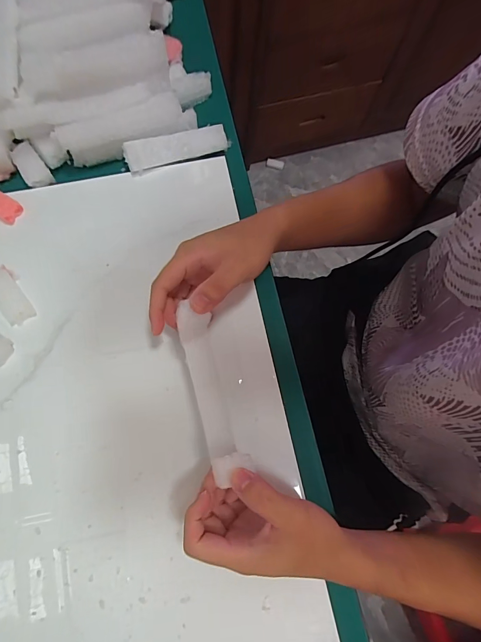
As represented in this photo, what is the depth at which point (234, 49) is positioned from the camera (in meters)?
0.869

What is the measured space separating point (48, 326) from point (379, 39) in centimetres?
108.8

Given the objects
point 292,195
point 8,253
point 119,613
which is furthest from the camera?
point 292,195

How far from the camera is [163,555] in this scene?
28.9cm

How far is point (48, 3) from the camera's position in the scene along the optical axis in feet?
1.266

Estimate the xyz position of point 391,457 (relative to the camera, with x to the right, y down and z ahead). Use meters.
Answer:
(0.191, 0.178, 0.439)

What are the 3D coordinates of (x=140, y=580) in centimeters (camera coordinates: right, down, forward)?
(-9.0, 23.4, 27.7)

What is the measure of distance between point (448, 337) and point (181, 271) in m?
0.235

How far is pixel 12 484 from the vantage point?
295mm

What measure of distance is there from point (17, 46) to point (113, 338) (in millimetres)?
308

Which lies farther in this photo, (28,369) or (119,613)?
(28,369)

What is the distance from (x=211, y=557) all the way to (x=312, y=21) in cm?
107.7

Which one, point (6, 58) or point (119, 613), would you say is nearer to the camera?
point (119, 613)

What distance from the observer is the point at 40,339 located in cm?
34.1

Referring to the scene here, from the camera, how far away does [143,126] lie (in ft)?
1.315

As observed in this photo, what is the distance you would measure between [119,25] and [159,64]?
4.9 centimetres

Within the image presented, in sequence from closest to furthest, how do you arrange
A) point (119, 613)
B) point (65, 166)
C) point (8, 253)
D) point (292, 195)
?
point (119, 613), point (8, 253), point (65, 166), point (292, 195)

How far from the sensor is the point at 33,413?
1.031 ft

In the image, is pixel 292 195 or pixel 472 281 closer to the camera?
pixel 472 281

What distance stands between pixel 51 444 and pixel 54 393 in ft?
0.159

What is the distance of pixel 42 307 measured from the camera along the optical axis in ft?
1.157

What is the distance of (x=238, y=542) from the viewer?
23.5 centimetres

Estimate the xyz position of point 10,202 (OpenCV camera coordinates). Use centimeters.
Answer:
(-25.4, -12.7, 37.6)
